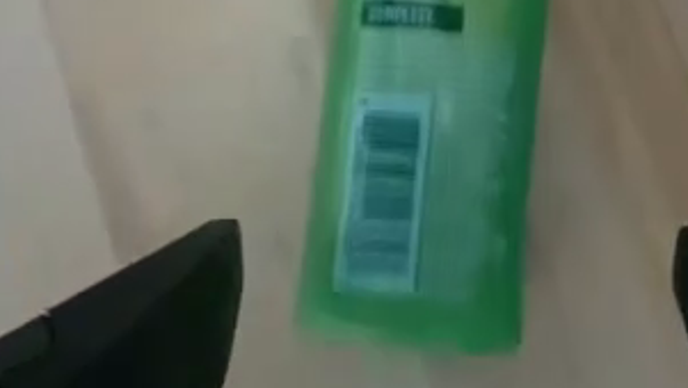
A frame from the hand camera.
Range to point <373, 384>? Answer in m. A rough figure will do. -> approx. 0.14 m
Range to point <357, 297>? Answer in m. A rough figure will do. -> approx. 0.11 m
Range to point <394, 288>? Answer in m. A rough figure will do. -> approx. 0.11 m
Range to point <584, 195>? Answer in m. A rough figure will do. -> approx. 0.14 m
